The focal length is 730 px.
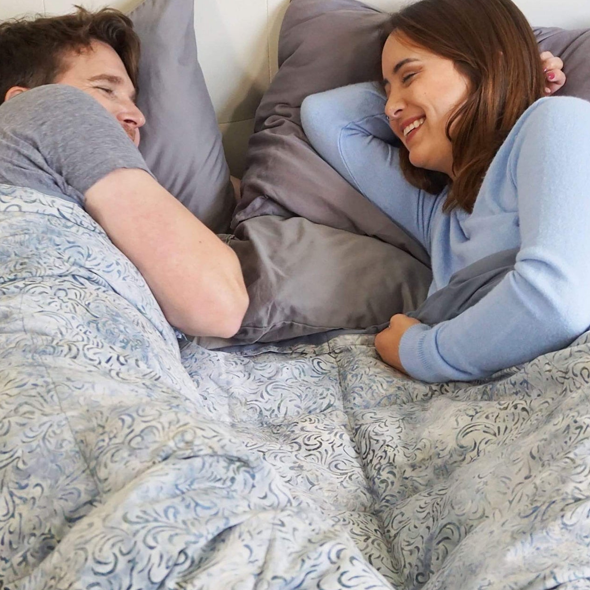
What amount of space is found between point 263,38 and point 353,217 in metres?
0.54

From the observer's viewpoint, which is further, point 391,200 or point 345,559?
point 391,200

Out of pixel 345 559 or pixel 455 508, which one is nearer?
pixel 345 559

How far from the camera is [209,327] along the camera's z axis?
3.86 ft

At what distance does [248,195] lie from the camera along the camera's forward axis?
146cm

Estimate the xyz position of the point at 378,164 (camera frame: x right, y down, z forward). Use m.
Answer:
(0.17, -0.26, 1.44)

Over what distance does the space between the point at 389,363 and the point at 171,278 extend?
383 mm

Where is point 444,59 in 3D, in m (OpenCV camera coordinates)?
(0.27, -0.42, 1.30)

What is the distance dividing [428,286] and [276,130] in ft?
1.51

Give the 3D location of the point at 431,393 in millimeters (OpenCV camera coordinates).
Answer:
(210, 151, 1117)

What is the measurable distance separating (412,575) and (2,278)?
59cm

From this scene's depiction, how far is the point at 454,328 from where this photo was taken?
108 cm

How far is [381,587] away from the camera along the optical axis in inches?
22.3

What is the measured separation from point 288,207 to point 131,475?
0.88 m

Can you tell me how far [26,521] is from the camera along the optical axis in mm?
612

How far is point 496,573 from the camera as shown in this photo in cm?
65

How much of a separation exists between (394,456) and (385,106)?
0.76 m

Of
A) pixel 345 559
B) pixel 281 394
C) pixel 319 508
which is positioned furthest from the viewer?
pixel 281 394

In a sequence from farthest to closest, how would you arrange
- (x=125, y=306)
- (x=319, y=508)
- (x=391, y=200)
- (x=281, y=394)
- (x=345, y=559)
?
(x=391, y=200) → (x=281, y=394) → (x=125, y=306) → (x=319, y=508) → (x=345, y=559)

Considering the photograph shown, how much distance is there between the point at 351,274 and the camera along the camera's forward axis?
1.33 meters

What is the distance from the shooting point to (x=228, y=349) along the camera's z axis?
1303 millimetres

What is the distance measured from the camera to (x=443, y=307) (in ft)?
3.90
